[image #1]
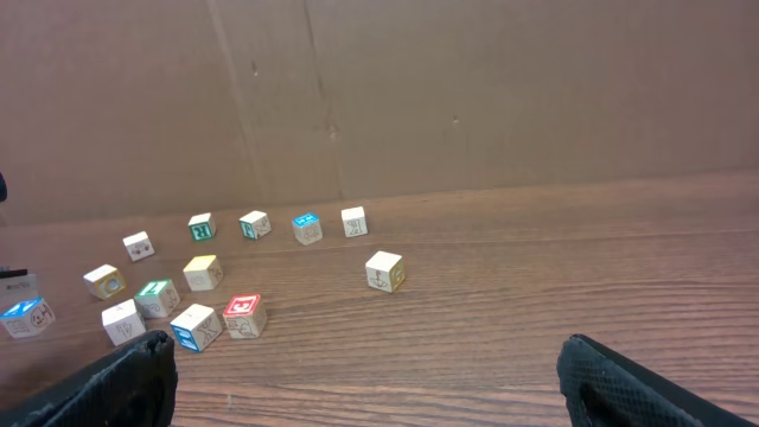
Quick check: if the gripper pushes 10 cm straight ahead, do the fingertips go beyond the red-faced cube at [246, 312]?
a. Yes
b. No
b
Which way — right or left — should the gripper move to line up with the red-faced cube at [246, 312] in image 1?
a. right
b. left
b
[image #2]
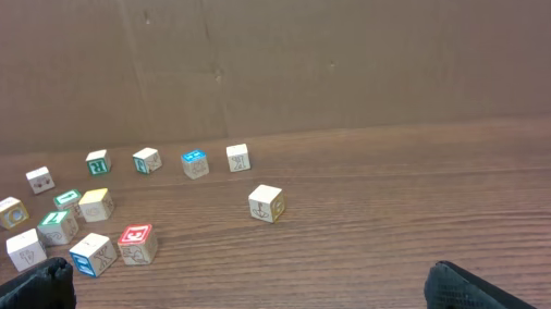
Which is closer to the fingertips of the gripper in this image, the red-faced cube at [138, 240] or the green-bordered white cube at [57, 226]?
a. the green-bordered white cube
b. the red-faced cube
b
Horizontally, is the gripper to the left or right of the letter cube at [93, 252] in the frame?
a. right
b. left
a
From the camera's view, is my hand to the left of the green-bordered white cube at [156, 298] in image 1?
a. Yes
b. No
b
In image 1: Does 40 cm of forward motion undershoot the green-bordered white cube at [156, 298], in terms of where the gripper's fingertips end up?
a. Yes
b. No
b
